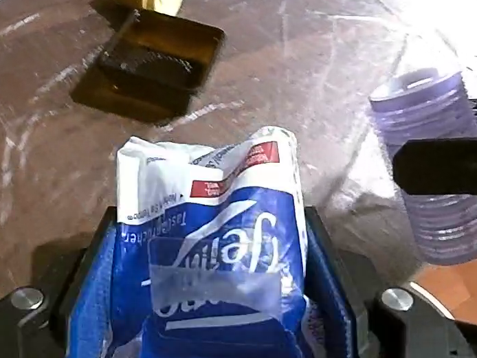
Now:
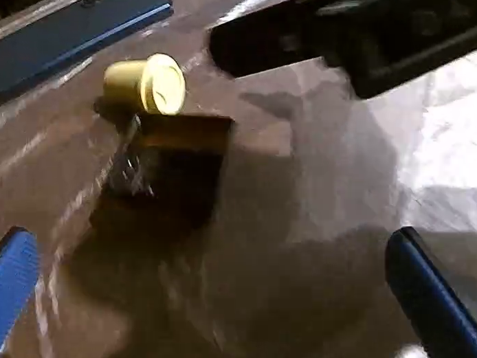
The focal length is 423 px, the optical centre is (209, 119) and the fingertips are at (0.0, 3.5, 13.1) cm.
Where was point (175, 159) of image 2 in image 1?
[162, 58]
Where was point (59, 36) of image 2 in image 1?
out of view
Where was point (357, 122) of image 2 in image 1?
[329, 67]
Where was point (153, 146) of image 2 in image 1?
[143, 44]
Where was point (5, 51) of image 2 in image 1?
out of view
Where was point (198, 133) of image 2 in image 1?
[188, 42]
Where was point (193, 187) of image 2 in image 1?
[177, 83]
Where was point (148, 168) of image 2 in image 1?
[137, 59]
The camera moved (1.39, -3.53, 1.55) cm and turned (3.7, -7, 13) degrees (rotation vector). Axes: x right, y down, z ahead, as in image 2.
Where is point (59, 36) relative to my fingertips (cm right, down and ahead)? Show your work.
Same point in image 1: out of view, so can't triangulate
Depth by eye ≈ 30.0 cm
Right of the camera ≈ -11.3 cm
Down from the camera ≈ -6.3 cm
Offset = (right, down, depth) − fingertips = (-11.3, -6.3, 30.0) − (0.0, 3.5, 13.1) = (-11.3, -9.8, 16.9) cm
Between the fingers? no
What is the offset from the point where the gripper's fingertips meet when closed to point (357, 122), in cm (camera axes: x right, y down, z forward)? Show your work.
Same point in image 1: (329, 67)
Lens distortion: small
Without the rotation = (329, 67) rotated by (-3.7, 7, -13) degrees = (373, 60)
Parallax in y = 60 − 122 = -62 px
Pixels from centre = 60 − 119 = -59 px
Depth = (focal length × move down − pixels from centre × move ahead) / parallax = (423 × (-3.53) − (-59) × 1.55) / (-62) = (-1493.19 − (-91.45)) / (-62) = -1401.74 / (-62) = 22.6 cm
Right of the camera ≈ 8.3 cm
Down from the camera ≈ 0.2 cm
Offset = (right, down, depth) − fingertips = (8.3, 0.2, 22.6) − (0.0, 3.5, 13.1) = (8.3, -3.3, 9.5) cm
Between the fingers? no
